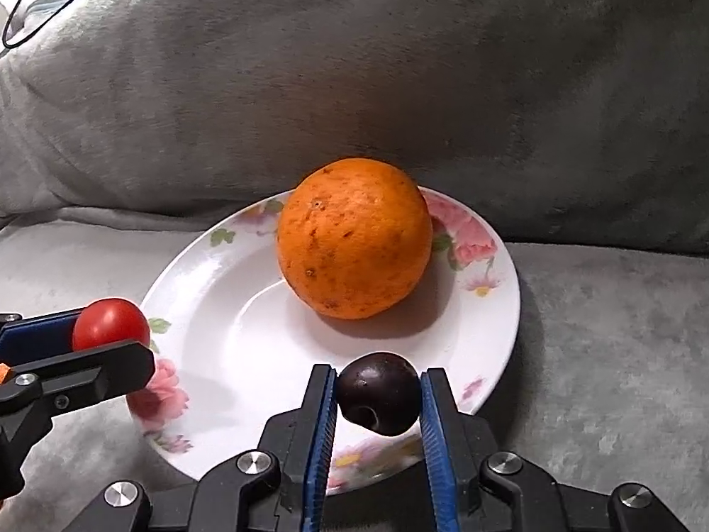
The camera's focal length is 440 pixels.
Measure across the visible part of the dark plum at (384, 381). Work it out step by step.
Physical size ≈ 2.3 cm
Opposite edges: (364, 427), (397, 354)
Size in pixels = √((397 − 364)² + (427 − 354)²) = 80 px
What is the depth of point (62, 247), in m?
0.34
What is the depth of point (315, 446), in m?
0.09
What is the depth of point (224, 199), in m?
0.28
